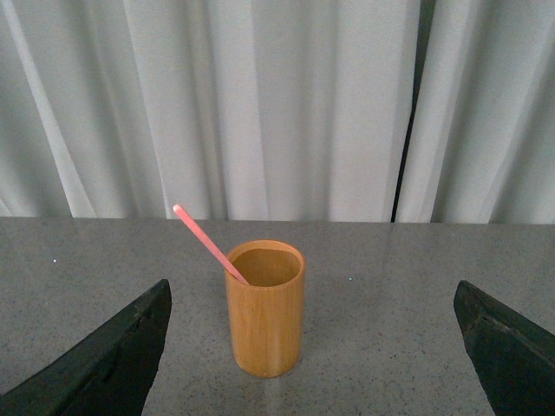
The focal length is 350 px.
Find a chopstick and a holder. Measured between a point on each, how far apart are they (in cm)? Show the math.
Chopstick: pixel (208, 242), depth ≈ 30.1 cm
Holder: pixel (264, 310), depth ≈ 32.1 cm
Gap across the image ≈ 8.1 cm
Depth gap = 32.1 − 30.1 = 2.0 cm
Straight-line distance = √(gap across the image² + depth gap²) = √(8.1² + 2.0²) = 8.3 cm
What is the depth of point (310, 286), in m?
0.50
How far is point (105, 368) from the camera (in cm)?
6.8
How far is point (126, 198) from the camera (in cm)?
68.4
